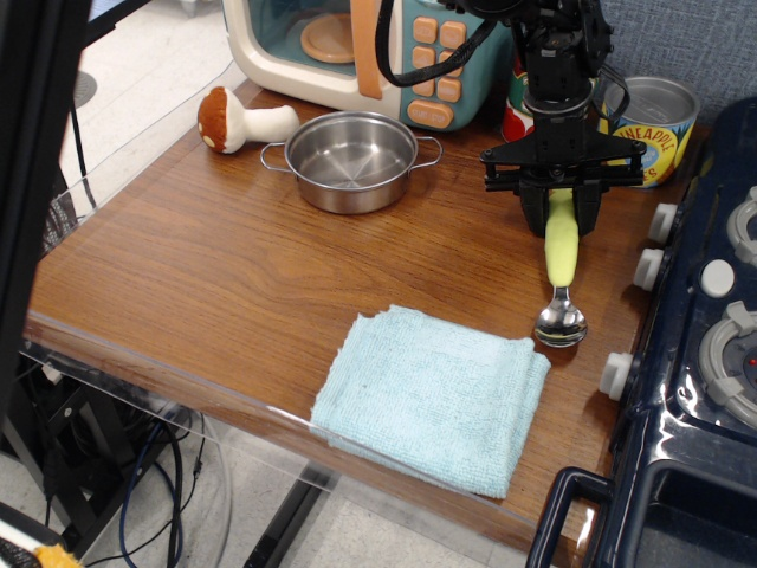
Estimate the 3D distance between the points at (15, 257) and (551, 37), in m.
0.34
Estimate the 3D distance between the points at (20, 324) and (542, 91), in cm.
33.5
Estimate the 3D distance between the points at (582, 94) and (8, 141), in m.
0.35
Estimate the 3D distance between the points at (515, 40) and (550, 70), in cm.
2.6
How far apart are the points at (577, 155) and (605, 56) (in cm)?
6.1
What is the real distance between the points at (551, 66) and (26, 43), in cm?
32.2
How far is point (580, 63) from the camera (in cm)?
41.1
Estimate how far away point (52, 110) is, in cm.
15.7
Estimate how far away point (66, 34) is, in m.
0.15
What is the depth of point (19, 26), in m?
0.14
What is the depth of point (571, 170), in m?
0.48
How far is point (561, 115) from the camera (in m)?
0.42
